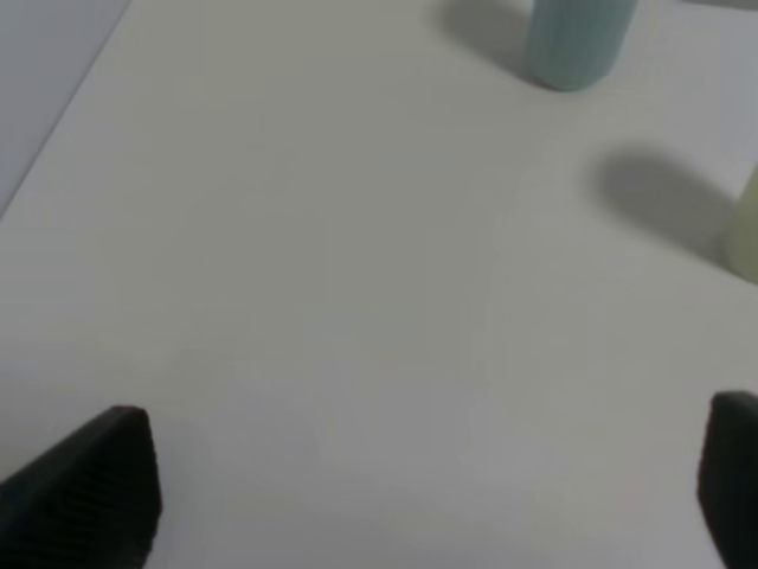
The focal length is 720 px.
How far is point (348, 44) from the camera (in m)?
0.51
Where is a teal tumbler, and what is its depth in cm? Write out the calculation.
Pixel: (575, 34)
Edges: (527, 45), (620, 45)
Size in the image = 620 − 527 = 93 px
Physical size ≈ 5.6 cm
Depth = focal length × physical size / size in the image = 720 × 5.6 / 93 = 43.4 cm
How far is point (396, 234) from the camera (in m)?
0.40
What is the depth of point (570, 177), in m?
0.42
